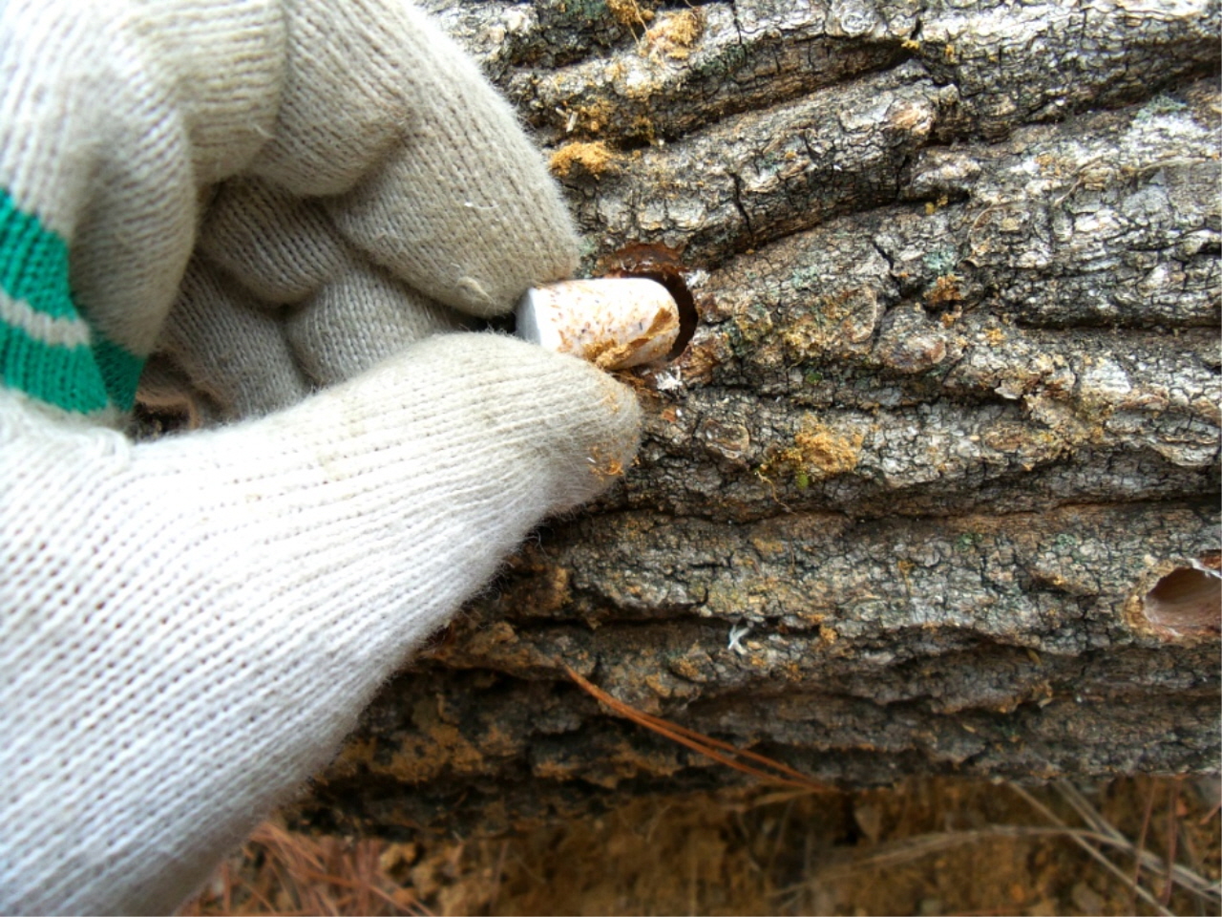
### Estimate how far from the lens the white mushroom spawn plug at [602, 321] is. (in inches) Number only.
7

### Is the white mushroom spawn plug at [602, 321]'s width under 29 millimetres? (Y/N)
Y

